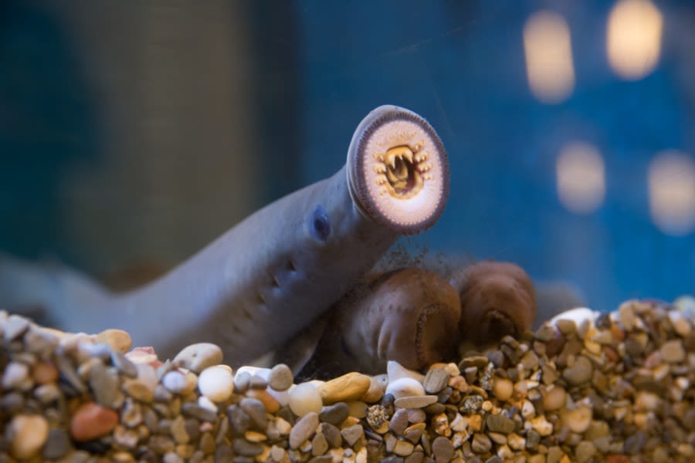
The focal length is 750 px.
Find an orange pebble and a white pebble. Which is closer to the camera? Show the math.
Orange pebble: at (92, 421), depth ≈ 15.6 cm
White pebble: at (199, 356), depth ≈ 18.0 cm
Depths: 15.6 < 18.0
Answer: orange pebble
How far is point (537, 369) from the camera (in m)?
0.214
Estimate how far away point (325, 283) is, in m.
0.216
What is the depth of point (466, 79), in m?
0.222
